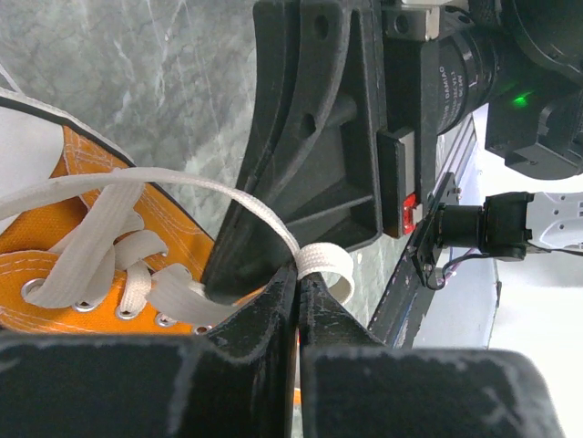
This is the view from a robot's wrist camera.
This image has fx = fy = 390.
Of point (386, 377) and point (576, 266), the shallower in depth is point (386, 377).
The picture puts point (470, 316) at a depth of 0.783 meters.
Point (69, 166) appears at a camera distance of 0.149 meters.
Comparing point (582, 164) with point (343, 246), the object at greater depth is point (582, 164).
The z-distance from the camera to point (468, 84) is 0.171 meters.
